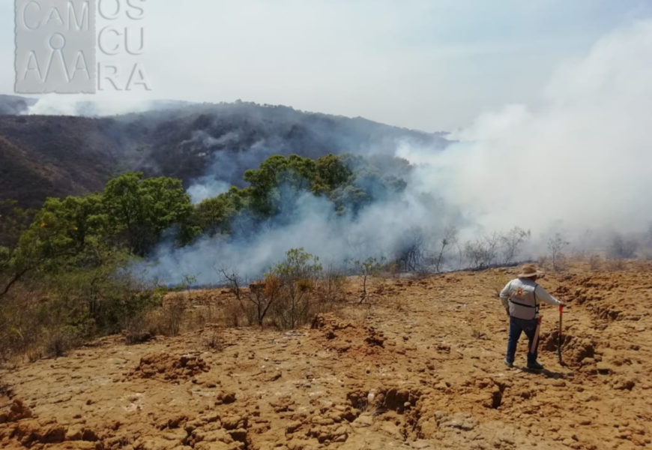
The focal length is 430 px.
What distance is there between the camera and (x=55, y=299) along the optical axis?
806cm

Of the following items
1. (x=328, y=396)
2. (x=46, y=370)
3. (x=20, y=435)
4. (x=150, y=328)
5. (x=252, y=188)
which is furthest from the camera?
(x=252, y=188)

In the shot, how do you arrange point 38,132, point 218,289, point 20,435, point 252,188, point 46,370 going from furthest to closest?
1. point 38,132
2. point 252,188
3. point 218,289
4. point 46,370
5. point 20,435

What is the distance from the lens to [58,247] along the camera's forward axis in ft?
29.8

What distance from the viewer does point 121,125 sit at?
57906 millimetres

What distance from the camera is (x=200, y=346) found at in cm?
653

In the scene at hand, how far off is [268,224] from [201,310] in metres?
10.0

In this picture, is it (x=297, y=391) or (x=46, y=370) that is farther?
(x=46, y=370)

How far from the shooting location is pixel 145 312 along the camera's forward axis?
8555mm

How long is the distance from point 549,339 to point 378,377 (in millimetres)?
2903

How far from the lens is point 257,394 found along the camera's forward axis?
15.8 ft

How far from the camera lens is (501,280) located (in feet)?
37.9

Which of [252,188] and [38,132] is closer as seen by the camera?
[252,188]

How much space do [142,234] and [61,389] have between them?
45.1ft

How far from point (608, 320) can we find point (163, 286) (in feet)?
29.3

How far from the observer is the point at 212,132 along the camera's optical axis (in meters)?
56.6

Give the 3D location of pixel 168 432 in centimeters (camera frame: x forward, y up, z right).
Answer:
(397, -192, -146)

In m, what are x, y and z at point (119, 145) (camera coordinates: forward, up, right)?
(54.41, 10.04, -26.23)

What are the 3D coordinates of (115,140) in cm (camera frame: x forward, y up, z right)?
(5488, 1080, -2703)

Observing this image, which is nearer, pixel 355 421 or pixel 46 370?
pixel 355 421

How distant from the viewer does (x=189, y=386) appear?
5.02m

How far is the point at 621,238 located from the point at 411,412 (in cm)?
1699

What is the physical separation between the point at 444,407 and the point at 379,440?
87 centimetres
